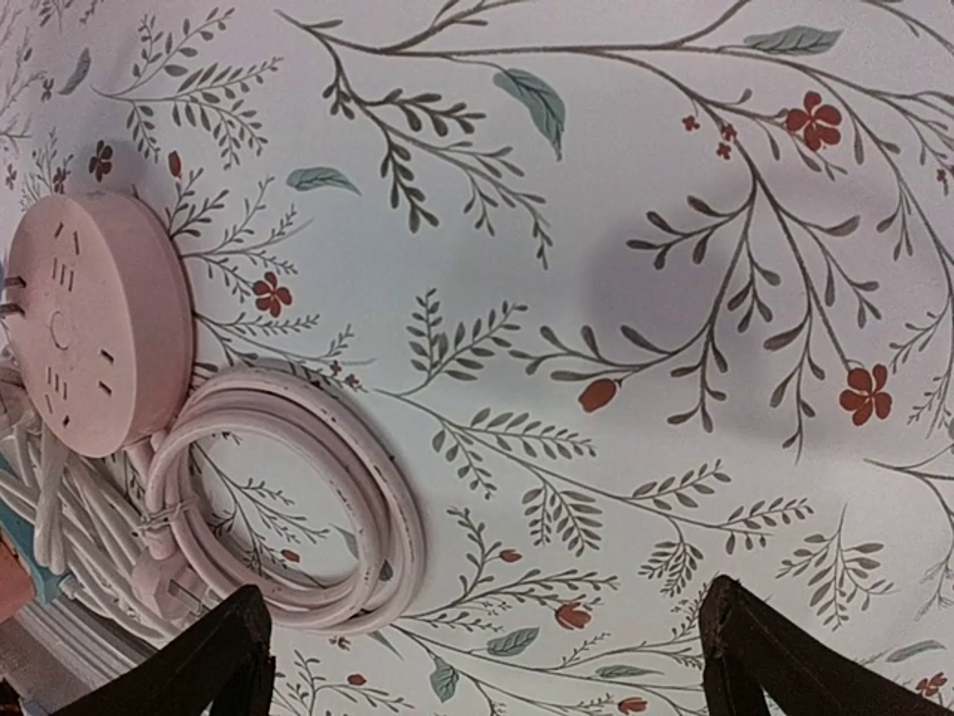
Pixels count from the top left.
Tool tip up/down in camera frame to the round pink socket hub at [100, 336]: Up.
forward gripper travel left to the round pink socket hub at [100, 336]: 6.4 cm.
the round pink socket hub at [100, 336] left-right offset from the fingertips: Left by 12.6 cm.
